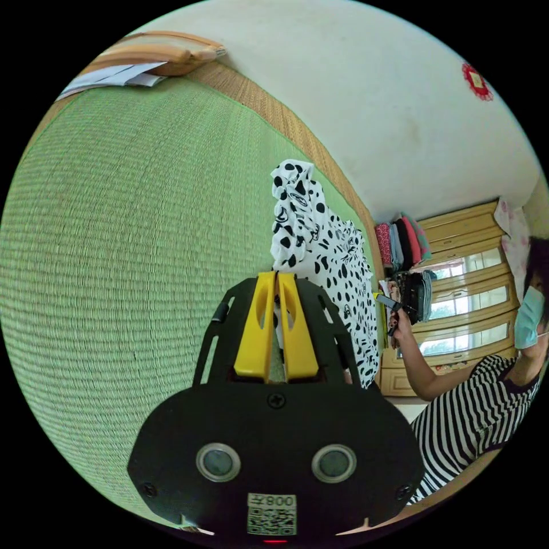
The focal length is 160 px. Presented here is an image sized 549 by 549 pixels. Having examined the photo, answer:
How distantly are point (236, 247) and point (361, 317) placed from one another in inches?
16.68

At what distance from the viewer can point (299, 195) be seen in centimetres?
26.6

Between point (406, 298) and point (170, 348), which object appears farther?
point (406, 298)

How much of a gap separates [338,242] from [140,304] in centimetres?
40.6

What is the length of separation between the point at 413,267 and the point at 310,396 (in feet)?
4.947

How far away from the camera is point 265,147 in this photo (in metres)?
0.239

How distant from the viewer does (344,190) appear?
2.036ft

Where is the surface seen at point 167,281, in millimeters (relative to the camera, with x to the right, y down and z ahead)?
(-86, 2, 110)

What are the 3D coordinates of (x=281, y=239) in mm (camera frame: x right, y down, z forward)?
(7, -55, 217)

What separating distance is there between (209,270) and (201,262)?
1.1 cm

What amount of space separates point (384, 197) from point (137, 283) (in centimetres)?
133.6

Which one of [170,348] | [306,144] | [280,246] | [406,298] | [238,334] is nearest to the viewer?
[238,334]

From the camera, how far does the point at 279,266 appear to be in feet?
0.680

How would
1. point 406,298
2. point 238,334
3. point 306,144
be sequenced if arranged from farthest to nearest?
point 406,298
point 306,144
point 238,334

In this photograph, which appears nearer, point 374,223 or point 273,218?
point 273,218

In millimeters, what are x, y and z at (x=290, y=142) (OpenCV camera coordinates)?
(36, -352, 321)

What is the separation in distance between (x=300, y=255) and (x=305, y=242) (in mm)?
27

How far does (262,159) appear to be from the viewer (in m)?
0.226

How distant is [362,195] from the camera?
2.960 ft

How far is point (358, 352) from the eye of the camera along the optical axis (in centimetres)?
36.5

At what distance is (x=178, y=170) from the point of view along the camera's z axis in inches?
4.88

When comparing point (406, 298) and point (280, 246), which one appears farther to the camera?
point (406, 298)

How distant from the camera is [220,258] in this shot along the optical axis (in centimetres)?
15.0
